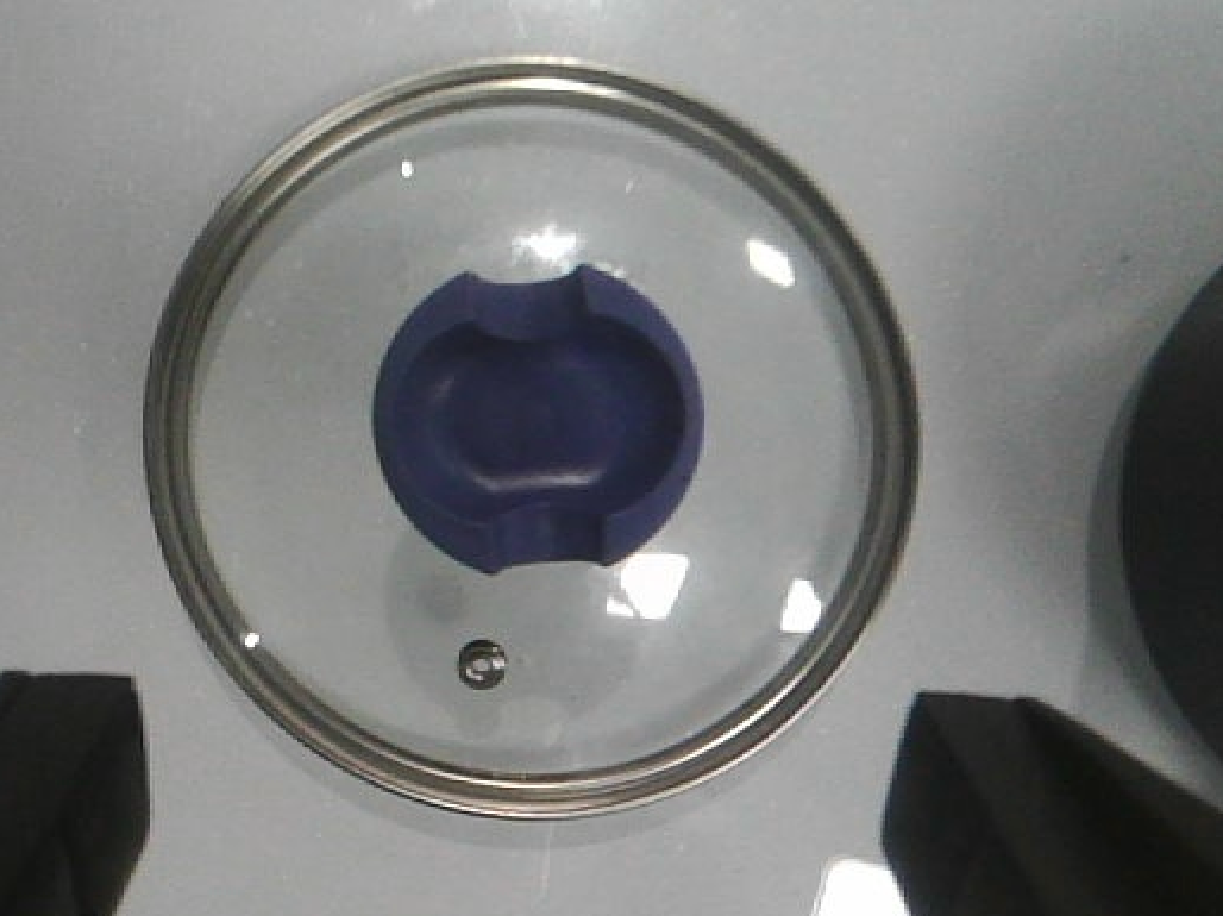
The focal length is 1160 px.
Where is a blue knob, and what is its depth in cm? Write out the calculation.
Position in the image: (536, 403)
Edges: (374, 429), (699, 409)
Span in pixels = sqrt((699 - 374)^2 + (429 - 409)^2) = 326 px
Real span ≈ 6.0 cm
Depth = focal length * real span / span in pixels = 1160 * 6.0 / 326 = 21.3 cm
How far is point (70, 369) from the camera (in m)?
0.27
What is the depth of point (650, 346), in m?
0.22
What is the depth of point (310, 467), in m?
0.27
